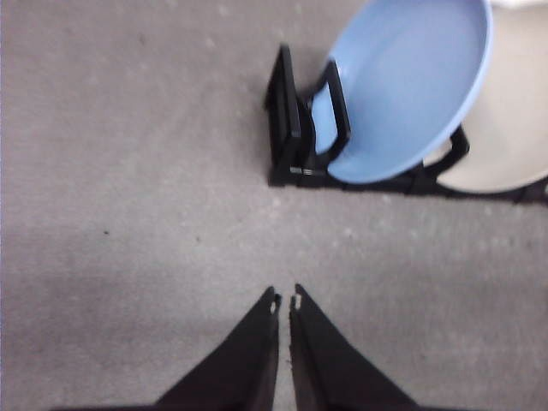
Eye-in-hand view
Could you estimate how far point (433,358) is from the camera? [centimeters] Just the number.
34
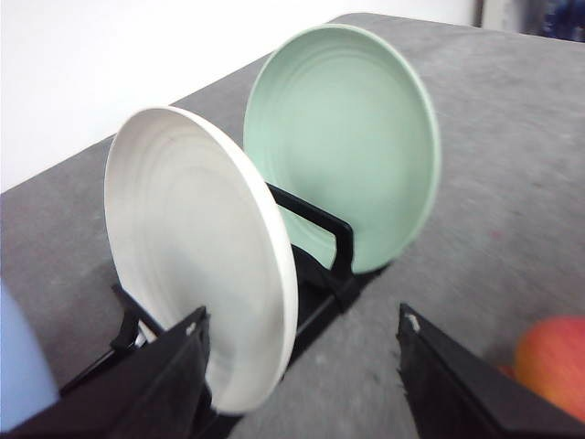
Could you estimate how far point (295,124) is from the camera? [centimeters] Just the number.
39
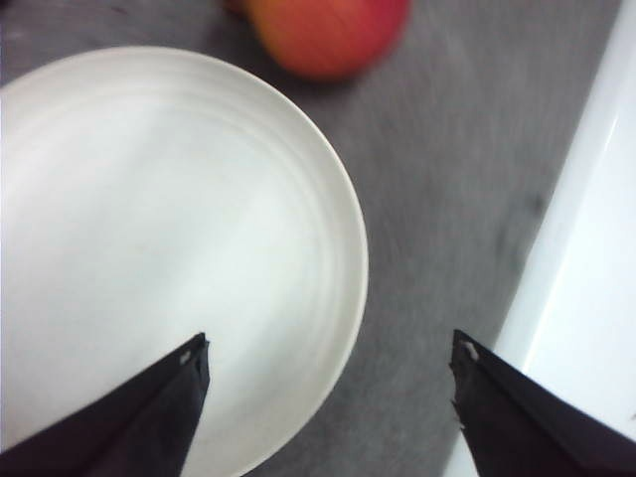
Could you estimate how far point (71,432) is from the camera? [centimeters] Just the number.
8
